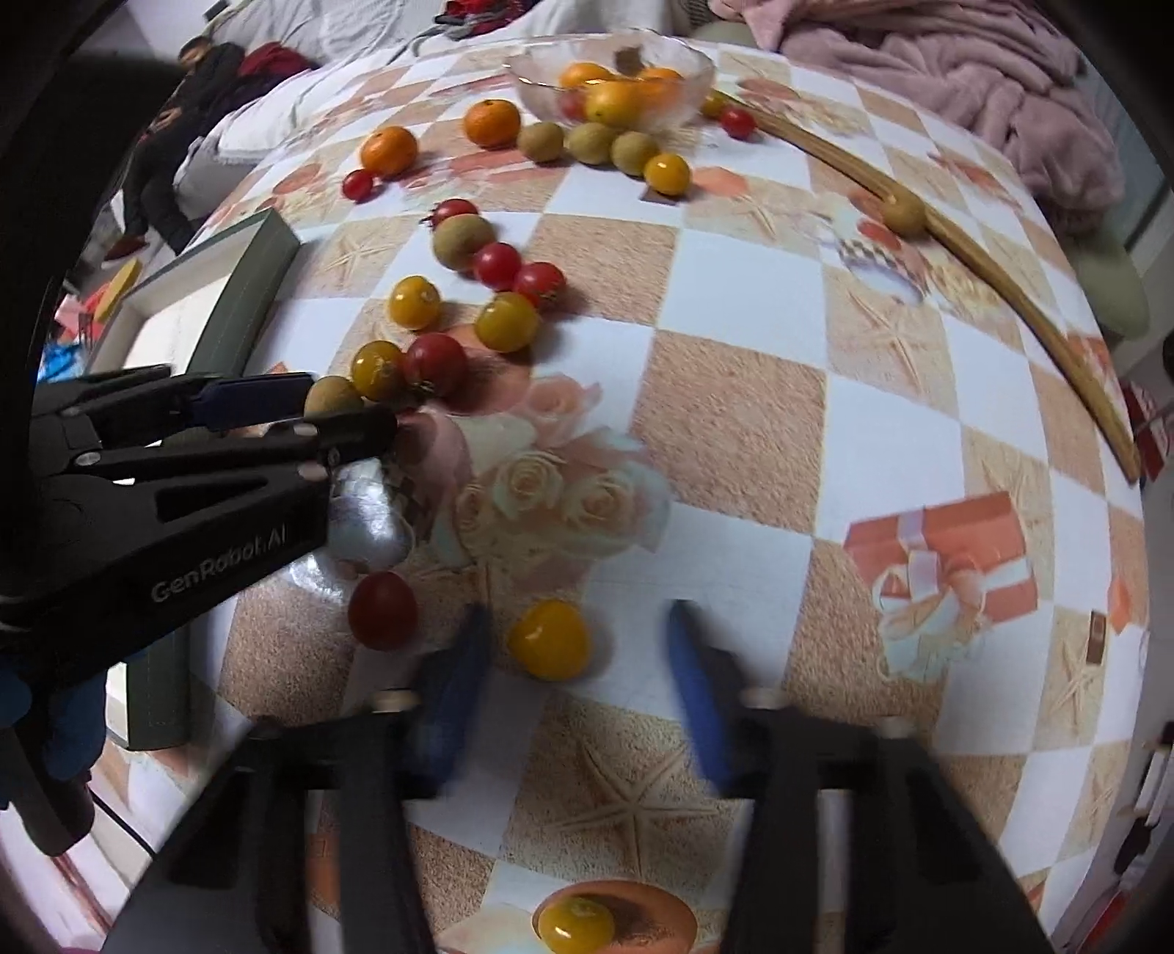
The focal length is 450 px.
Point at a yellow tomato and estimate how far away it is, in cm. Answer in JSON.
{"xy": [549, 639], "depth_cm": 11.2}
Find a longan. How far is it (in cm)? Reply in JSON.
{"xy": [905, 213], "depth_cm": 14.8}
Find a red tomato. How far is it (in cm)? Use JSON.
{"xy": [384, 611], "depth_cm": 11.9}
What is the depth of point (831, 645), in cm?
11.6
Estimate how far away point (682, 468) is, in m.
0.14
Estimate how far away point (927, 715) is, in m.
0.10
